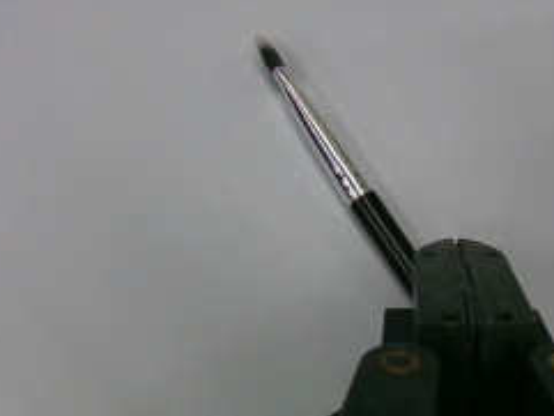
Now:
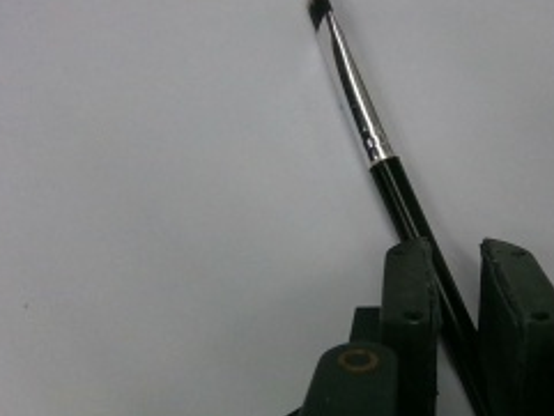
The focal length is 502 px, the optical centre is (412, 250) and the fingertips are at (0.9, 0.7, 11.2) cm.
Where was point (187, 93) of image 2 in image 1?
[162, 130]
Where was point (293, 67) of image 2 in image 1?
[261, 110]
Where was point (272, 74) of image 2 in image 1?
[241, 116]
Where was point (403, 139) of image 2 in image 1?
[376, 174]
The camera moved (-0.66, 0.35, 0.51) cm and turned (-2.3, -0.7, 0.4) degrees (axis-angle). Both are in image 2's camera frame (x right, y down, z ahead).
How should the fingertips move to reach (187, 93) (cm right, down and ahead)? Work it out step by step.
Match in image 1: (162, 130)
Lens distortion: small, but there's too little parallax to triangulate reliably
Depth by eye ≈ 12.4 cm
Right of the camera = (x - centre x) · depth / focal length = (187 - 412) · 12.4 / 502 = -5.6 cm
Down from the camera = (y - centre y) · depth / focal length = (93 - 250) · 12.4 / 502 = -3.9 cm
Offset = (right, down, depth) - fingertips = (-5.6, -3.9, 12.4) - (0.9, 0.7, 11.2) = (-6.5, -4.6, 1.2) cm
Would the fingertips close on that exact spot? no
